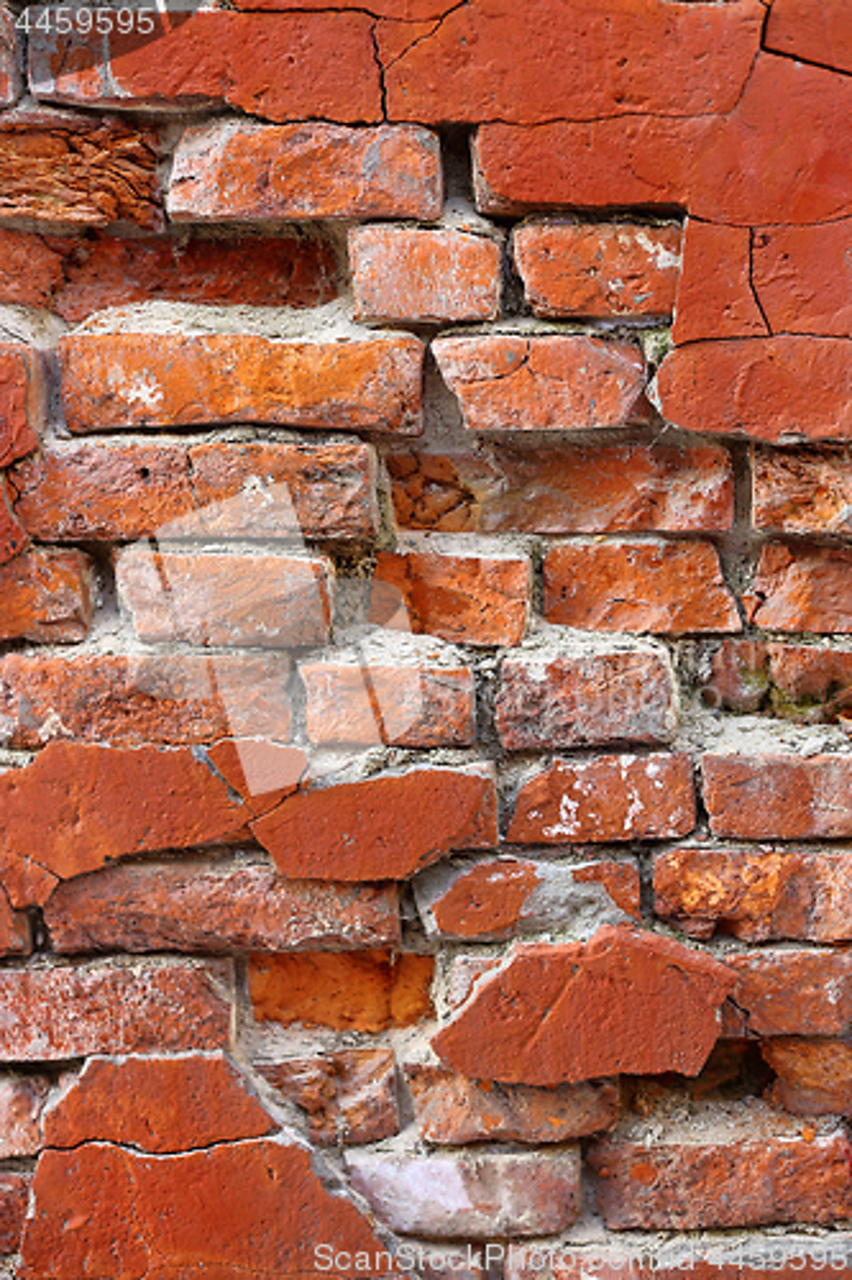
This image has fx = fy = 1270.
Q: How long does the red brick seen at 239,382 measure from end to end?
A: 25.0 cm
